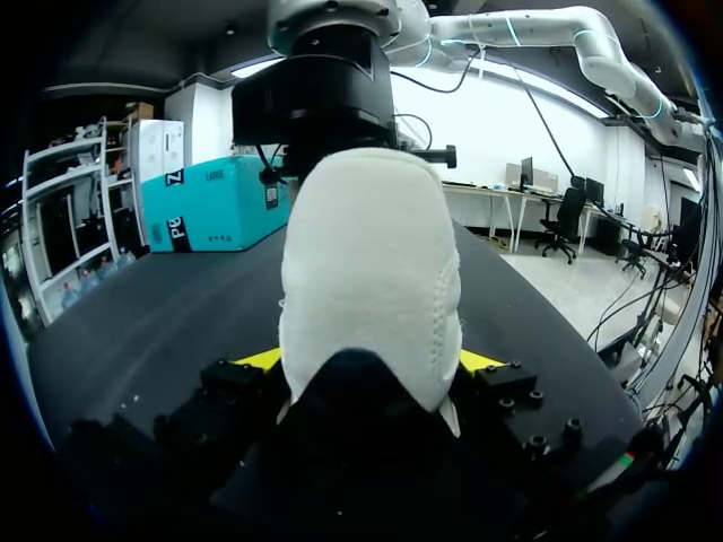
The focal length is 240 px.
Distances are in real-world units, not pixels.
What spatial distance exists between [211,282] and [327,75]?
10.59 inches

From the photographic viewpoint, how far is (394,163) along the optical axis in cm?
6.3

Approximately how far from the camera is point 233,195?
317 mm

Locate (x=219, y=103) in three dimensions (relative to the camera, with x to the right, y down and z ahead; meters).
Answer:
(-2.372, -2.620, 2.614)

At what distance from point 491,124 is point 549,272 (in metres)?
2.096

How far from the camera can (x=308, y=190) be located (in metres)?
0.067

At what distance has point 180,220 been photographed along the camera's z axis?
335 millimetres

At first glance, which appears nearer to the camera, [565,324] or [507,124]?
[565,324]

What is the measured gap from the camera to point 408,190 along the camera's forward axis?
0.203 feet

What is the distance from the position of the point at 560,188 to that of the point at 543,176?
0.465 meters

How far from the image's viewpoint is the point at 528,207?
2.783 metres

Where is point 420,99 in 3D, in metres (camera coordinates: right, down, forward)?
(0.712, -2.178, 2.522)

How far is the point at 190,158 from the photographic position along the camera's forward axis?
7.703 ft

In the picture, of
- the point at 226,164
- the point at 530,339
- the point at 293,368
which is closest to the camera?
the point at 293,368

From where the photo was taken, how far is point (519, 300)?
21.3cm

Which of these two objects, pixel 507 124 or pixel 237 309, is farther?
pixel 507 124

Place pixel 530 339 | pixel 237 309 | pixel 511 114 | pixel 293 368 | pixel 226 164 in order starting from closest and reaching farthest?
pixel 293 368 < pixel 530 339 < pixel 237 309 < pixel 226 164 < pixel 511 114

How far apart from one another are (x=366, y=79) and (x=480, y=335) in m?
0.190

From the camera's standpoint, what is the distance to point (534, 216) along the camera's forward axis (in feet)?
9.253

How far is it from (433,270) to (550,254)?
340.5cm

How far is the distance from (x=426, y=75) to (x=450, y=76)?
336 millimetres

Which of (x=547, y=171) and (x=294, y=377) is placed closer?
(x=294, y=377)

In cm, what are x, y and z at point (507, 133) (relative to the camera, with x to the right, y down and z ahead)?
(198.0, -184.9, 253.2)
